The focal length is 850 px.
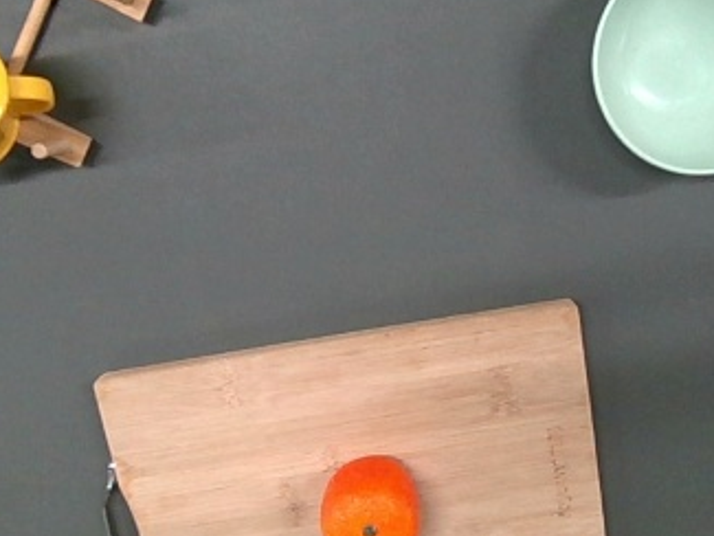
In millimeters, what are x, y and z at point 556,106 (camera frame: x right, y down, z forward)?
(130, -105, 549)

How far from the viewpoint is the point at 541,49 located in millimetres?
542

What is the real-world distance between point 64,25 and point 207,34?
0.091 metres

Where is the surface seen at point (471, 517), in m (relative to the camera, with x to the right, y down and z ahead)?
(0.081, 0.176, 0.594)

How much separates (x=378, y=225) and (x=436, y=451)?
0.528ft

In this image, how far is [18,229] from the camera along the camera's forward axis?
1.895ft

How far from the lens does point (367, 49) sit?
54.6cm

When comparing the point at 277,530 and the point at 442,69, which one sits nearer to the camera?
the point at 442,69

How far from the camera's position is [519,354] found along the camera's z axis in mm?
568

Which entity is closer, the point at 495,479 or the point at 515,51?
the point at 515,51

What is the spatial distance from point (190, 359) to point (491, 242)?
0.219 m

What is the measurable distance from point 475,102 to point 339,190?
0.346 feet

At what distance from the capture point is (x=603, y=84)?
51.0cm

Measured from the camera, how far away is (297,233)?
572 millimetres

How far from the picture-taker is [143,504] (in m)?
0.601

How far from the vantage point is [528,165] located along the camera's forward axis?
0.557 meters

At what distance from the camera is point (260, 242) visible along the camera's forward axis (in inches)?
22.59

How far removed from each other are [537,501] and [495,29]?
1.057 feet

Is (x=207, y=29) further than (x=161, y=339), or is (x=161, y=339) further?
(x=161, y=339)

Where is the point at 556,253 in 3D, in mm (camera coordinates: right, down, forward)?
(135, -10, 568)

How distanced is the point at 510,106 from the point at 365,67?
0.318 ft
